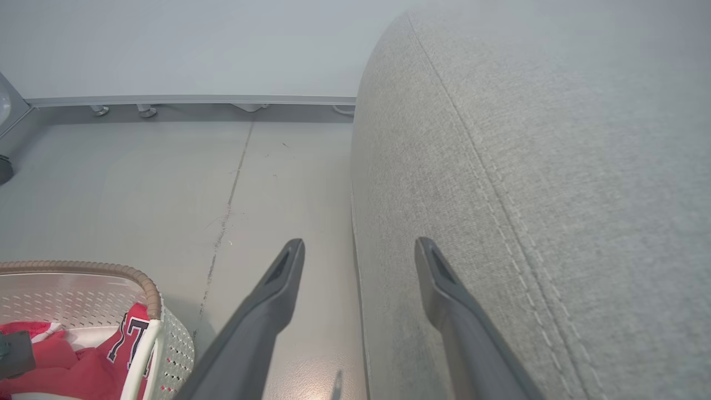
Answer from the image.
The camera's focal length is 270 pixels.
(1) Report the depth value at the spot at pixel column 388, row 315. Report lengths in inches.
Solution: 6.9 inches.
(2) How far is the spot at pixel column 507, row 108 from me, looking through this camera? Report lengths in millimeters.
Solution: 138 millimeters.
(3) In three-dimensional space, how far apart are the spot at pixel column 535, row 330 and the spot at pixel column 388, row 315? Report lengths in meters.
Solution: 0.097 meters.
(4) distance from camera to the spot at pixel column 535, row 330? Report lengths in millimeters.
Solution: 91 millimeters.
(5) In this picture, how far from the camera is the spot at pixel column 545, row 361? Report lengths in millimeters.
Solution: 85 millimeters.
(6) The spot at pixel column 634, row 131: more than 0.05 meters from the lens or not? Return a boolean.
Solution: True
